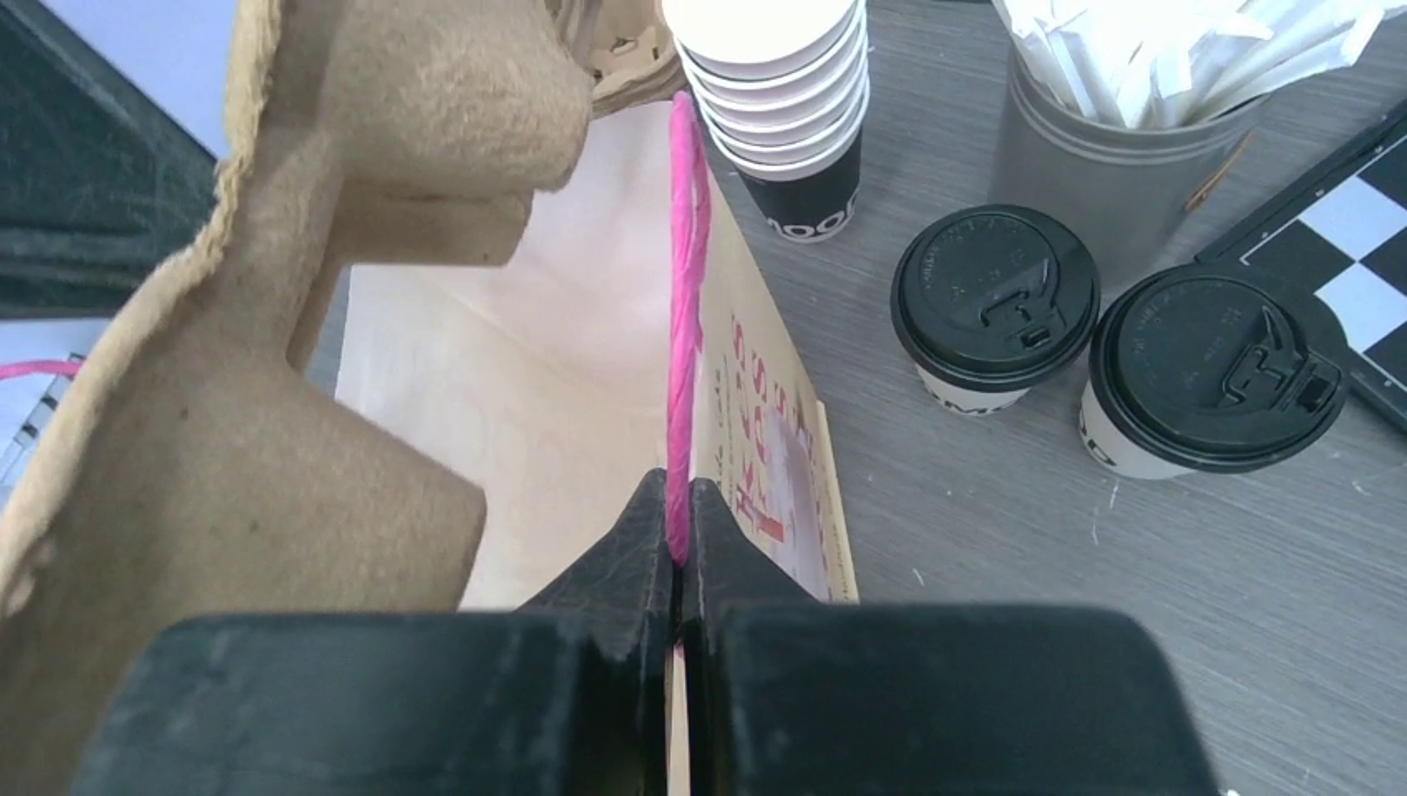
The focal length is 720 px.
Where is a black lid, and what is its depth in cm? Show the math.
Pixel: (994, 302)
Endpoints: (994, 206), (994, 390)
Size in the image = 390 - 206 = 184 px
Actual size: about 8.7 cm
Distance = focal length * actual size / size in the image = 720 * 8.7 / 184 = 34.0 cm
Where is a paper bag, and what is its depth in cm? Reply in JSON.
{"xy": [505, 360], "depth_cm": 29.4}
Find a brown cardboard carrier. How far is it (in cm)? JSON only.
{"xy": [226, 493], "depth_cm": 7.5}
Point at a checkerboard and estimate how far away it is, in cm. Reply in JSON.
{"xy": [1326, 232], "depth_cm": 37.6}
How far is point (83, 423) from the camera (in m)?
0.063
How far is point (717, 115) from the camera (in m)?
0.358
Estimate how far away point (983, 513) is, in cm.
40.6
